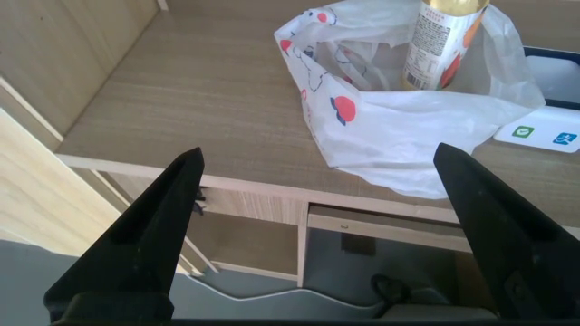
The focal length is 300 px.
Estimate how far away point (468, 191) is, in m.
0.10
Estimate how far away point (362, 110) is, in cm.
28.0
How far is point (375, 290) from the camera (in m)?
0.94
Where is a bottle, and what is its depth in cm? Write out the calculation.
Position in the image: (449, 18)
Edges: (413, 35), (466, 50)
Apparent size = sqrt((466 - 413)^2 + (50 - 35)^2) = 55 px
Physical size ≈ 6.5 cm
Distance from the camera = focal length * physical size / apparent size = 300 * 6.5 / 55 = 35.5 cm
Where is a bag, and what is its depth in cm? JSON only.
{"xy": [379, 126], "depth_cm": 28.2}
